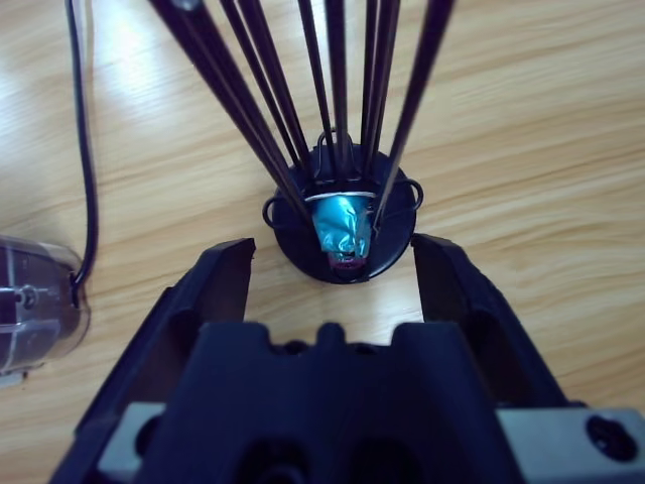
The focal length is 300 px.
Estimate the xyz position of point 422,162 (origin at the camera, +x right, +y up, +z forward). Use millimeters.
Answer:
(73, 74, 238)

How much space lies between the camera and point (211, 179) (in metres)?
0.25

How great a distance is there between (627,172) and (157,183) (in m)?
0.38

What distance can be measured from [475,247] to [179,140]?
256 mm

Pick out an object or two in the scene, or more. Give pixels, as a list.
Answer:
- black cable (82, 141)
- black wire capsule stand (343, 232)

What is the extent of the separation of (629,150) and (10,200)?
1.721ft

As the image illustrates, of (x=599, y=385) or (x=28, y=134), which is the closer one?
(x=599, y=385)

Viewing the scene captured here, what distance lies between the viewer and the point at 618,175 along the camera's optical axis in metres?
0.23

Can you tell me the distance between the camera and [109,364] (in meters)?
0.23

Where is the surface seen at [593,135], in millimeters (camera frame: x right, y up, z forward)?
(207, 95, 231)

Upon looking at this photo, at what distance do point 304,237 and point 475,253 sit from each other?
12.9 centimetres

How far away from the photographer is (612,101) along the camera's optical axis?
0.23 m

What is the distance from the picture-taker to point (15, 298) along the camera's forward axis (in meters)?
0.18

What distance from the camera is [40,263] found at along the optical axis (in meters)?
0.21

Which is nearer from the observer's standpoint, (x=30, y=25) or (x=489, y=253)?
(x=489, y=253)

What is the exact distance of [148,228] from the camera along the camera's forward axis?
0.25 meters

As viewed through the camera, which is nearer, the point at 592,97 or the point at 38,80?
the point at 592,97

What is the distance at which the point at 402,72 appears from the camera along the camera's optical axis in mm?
250
